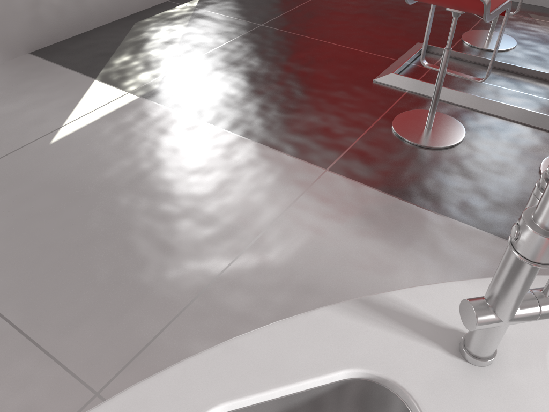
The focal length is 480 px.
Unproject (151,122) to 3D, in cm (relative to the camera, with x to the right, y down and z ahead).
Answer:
(-74, -50, 286)

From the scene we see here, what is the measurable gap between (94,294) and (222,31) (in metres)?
2.76

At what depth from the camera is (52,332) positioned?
1735mm

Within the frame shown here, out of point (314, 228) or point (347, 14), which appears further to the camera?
point (347, 14)

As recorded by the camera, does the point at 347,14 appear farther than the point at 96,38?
Yes

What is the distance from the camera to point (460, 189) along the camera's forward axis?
7.79ft

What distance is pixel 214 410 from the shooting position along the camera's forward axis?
0.62 m

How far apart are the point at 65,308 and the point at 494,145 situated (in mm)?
2328

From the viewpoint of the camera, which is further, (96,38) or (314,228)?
(96,38)

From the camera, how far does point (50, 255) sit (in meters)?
2.03

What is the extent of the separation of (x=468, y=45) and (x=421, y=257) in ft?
8.04

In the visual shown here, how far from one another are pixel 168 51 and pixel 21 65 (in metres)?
1.06

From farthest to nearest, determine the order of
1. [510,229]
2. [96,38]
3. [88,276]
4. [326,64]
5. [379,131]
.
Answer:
[96,38]
[326,64]
[379,131]
[510,229]
[88,276]

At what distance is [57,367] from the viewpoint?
5.34 ft

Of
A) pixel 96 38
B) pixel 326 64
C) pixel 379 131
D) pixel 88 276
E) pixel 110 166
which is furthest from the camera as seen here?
pixel 96 38

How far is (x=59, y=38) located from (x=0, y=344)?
2855 mm

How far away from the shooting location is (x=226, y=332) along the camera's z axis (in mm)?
1738

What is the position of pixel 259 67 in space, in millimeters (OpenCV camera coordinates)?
(-106, -995, 3427)

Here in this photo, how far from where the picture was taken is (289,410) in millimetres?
681

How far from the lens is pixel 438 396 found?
63 centimetres

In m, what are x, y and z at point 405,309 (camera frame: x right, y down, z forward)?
(0.20, 0.16, 0.74)

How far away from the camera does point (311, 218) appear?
2.21m

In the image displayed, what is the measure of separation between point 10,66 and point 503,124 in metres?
3.36
